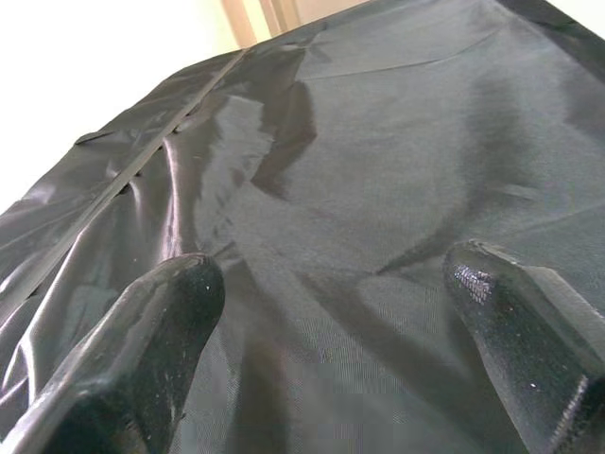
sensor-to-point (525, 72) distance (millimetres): 203
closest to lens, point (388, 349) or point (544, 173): point (388, 349)
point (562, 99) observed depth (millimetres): 173
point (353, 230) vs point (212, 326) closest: point (212, 326)
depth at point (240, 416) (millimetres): 112
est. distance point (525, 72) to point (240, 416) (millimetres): 215
